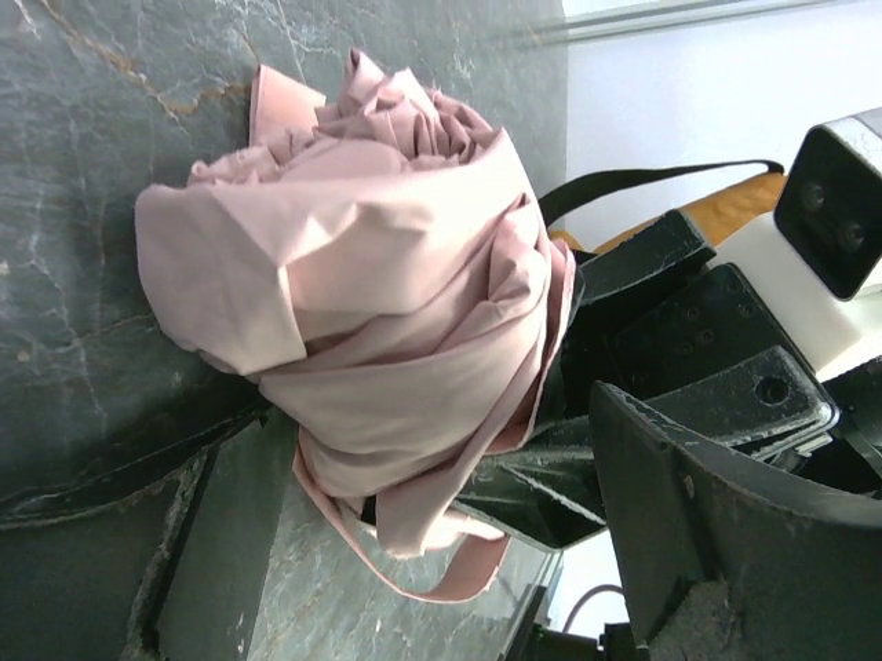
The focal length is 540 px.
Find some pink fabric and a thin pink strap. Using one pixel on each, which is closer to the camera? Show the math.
Pink fabric: pixel (363, 262), depth ≈ 9.4 cm
Thin pink strap: pixel (476, 563), depth ≈ 20.3 cm
Depths: 9.4 < 20.3
Answer: pink fabric
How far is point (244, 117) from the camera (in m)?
0.140
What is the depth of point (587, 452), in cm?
15.3
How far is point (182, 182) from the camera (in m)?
0.122
